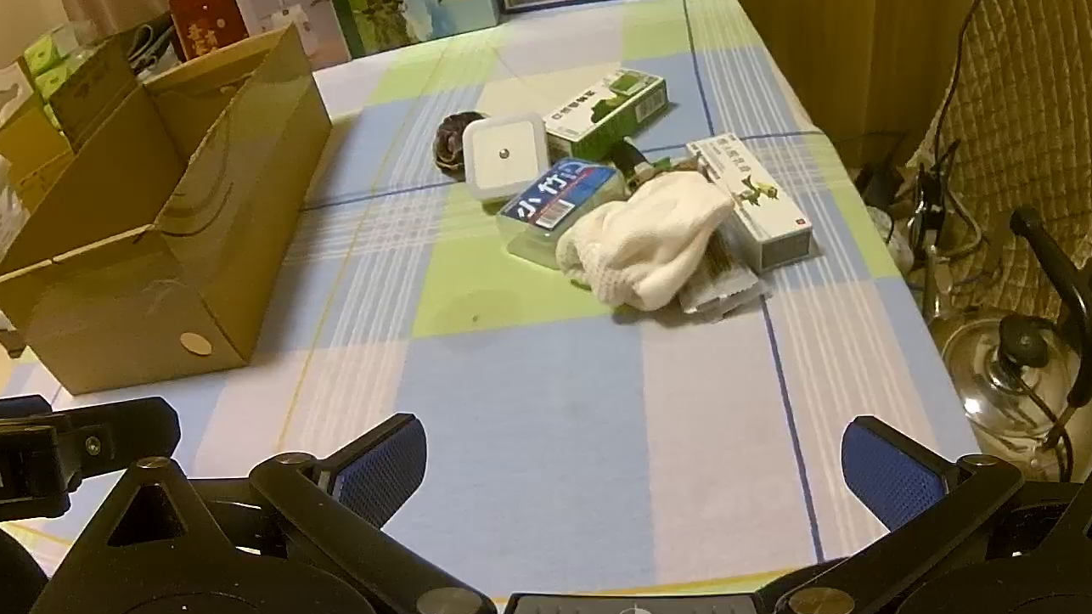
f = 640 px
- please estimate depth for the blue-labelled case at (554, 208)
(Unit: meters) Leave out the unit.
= 0.42
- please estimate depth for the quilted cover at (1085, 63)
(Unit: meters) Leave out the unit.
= 0.59
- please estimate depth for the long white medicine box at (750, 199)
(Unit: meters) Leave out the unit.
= 0.41
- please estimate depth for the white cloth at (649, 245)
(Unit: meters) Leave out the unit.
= 0.35
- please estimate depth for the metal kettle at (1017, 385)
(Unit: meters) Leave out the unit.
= 0.45
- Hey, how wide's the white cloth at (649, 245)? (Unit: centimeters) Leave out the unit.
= 9
